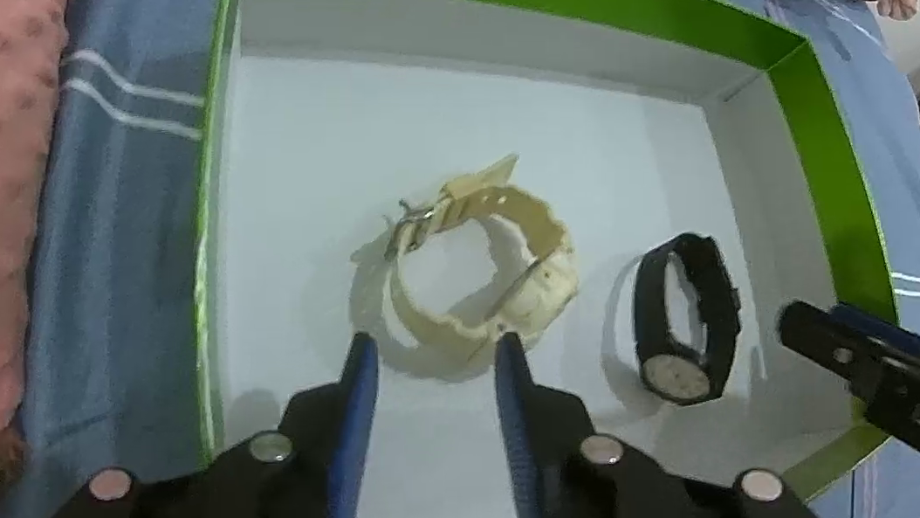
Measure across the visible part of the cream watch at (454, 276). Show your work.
Actual span ≈ 6.6 cm
Edge pixels: (392, 302), (566, 231)
Span in pixels = √((566 - 392)² + (302 - 231)²) = 188 px
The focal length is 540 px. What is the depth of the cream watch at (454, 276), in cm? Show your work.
Depth = focal length × actual span / span in pixels = 540 × 6.6 / 188 = 19.0 cm
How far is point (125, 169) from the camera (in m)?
0.173
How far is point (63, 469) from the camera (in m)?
0.129
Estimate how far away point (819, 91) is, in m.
0.220
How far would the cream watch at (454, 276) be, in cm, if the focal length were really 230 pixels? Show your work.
Depth = focal length × actual span / span in pixels = 230 × 6.6 / 188 = 8.1 cm
